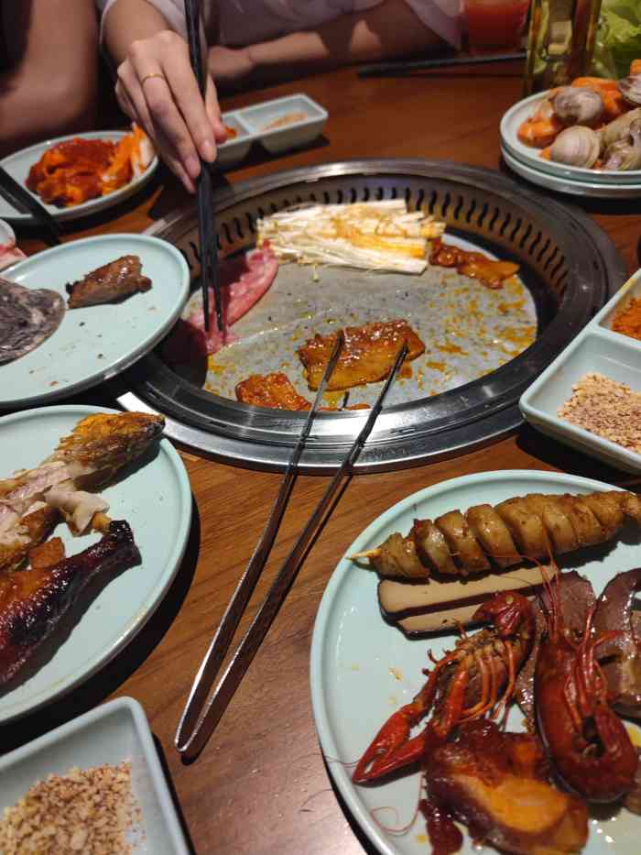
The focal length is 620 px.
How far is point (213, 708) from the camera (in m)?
0.321
